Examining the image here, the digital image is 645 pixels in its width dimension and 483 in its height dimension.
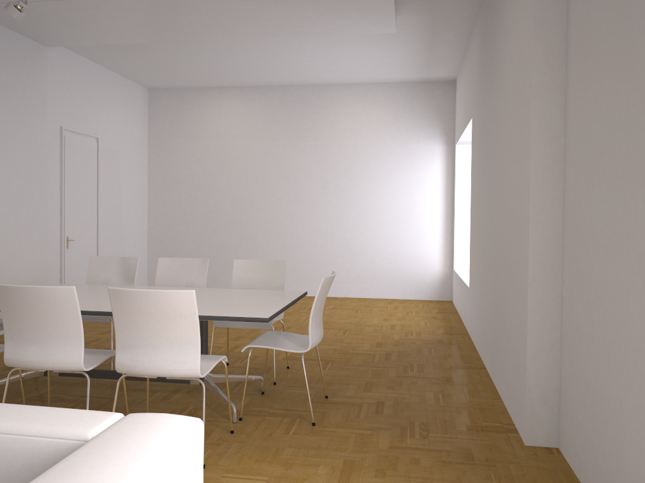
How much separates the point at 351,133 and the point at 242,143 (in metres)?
1.85

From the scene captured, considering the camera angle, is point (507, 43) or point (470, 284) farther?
point (470, 284)

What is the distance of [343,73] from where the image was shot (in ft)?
27.7

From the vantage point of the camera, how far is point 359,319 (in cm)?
715

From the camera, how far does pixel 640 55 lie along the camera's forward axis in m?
2.11

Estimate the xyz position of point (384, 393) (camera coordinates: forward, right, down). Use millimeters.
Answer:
(4145, 460, 1216)

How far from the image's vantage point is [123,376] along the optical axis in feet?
9.92

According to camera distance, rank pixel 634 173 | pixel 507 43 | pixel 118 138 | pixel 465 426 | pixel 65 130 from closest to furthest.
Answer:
pixel 634 173 → pixel 465 426 → pixel 507 43 → pixel 65 130 → pixel 118 138

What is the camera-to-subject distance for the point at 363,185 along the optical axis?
9095 millimetres

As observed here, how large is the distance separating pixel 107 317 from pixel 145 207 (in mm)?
5335

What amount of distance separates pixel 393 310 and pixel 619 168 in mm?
5792

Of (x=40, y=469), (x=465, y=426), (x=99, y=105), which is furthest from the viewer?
(x=99, y=105)

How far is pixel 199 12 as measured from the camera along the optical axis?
5522 mm

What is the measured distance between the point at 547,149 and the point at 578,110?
32 centimetres

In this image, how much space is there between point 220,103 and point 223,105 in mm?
81

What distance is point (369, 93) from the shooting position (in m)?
9.05

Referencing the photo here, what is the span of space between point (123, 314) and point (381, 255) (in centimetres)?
647

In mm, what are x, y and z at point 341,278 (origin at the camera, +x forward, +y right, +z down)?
(9178, 305, 808)

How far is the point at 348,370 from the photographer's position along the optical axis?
4752 mm

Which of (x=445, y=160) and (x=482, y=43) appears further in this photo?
(x=445, y=160)

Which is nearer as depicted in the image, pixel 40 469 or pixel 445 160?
pixel 40 469

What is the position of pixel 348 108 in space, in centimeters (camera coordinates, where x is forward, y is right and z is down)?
(911, 42, -198)

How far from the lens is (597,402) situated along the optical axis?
2.54 meters
